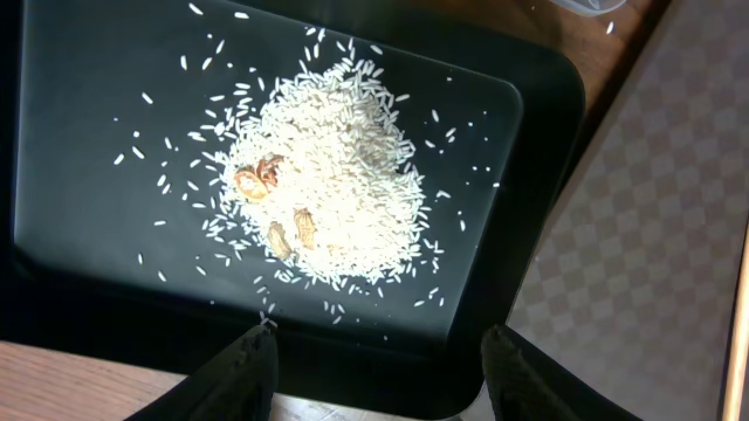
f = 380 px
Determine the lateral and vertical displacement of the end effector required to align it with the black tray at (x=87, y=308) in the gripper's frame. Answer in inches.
Left: 6.1 inches / down: 2.5 inches
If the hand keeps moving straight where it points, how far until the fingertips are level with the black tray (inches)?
Around 3.4 inches
